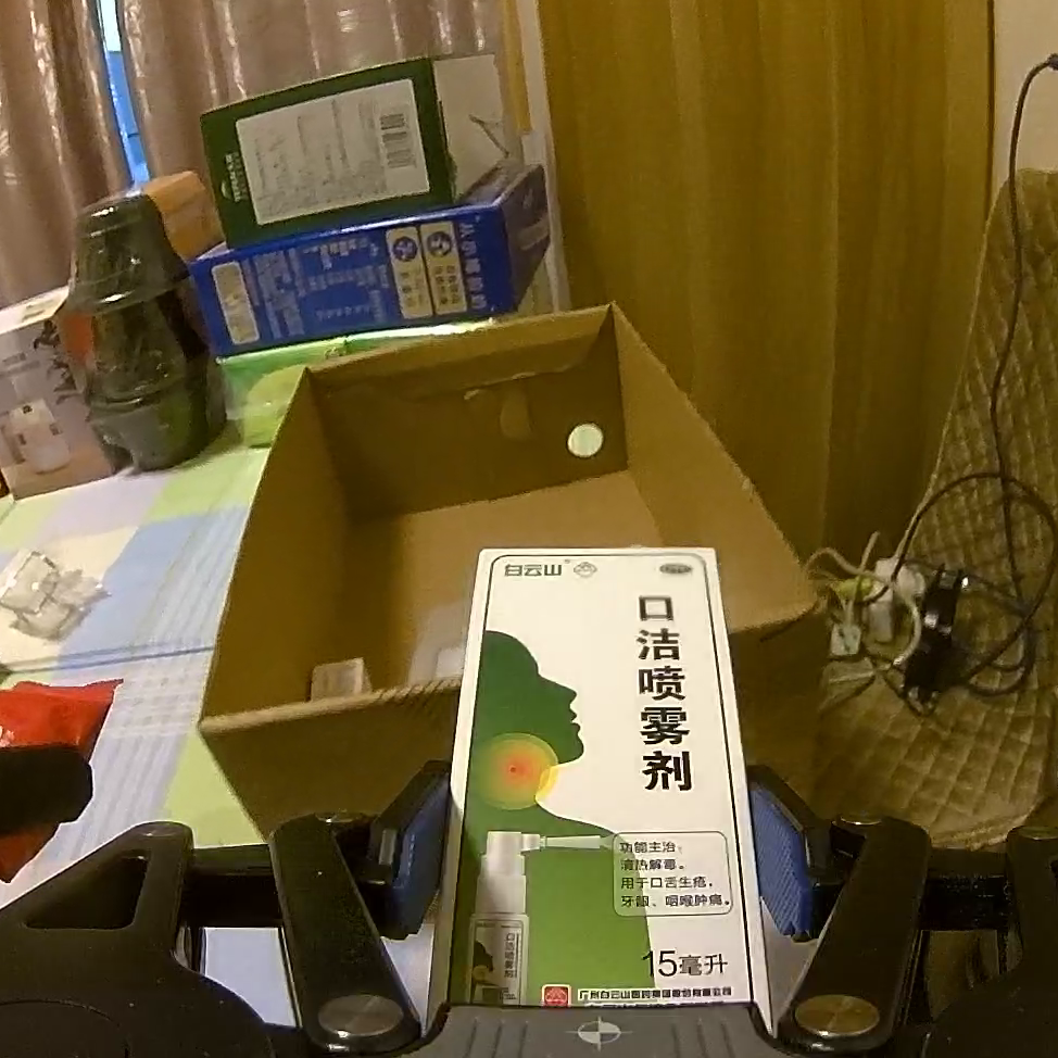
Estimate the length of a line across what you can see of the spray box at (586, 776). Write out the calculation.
Actual size: about 5.0 cm
Edge pixels: (453, 767), (746, 787)
Size in the image = sqrt((746 - 453)^2 + (787 - 767)^2) = 294 px
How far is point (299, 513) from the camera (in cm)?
43.1
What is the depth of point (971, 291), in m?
0.878
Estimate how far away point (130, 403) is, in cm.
64.4
